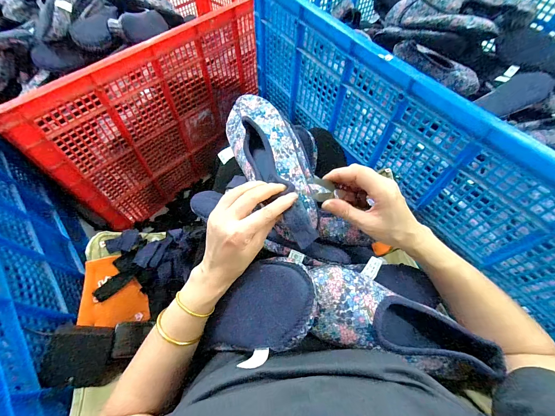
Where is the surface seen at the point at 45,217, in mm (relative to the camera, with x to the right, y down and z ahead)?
(-630, 26, 712)

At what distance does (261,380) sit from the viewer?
22.6 centimetres

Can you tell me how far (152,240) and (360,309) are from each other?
0.424 metres

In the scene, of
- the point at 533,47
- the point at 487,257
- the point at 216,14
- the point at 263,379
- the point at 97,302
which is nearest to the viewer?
the point at 263,379

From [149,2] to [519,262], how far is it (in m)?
1.211

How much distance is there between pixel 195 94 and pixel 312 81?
0.395m

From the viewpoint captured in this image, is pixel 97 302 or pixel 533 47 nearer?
pixel 97 302

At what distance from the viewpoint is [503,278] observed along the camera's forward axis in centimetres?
49.9

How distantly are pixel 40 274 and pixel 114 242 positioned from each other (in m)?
0.199

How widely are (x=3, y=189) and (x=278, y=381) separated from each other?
0.780m

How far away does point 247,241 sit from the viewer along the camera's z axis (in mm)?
281

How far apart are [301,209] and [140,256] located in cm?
34.9

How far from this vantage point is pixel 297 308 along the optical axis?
260 millimetres

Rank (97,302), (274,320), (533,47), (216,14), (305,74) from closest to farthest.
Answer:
(274,320) < (97,302) < (305,74) < (216,14) < (533,47)

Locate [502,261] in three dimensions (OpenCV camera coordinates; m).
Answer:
(0.416, 0.098, 0.485)

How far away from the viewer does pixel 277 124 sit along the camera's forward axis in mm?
405

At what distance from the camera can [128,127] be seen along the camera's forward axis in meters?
0.730

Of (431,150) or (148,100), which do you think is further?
(148,100)

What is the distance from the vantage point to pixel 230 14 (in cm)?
78.2

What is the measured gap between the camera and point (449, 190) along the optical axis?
50.0cm

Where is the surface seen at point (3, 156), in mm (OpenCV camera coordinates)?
(-775, -146, 741)

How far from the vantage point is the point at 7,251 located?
1.616 feet

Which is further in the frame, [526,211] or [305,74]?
[305,74]
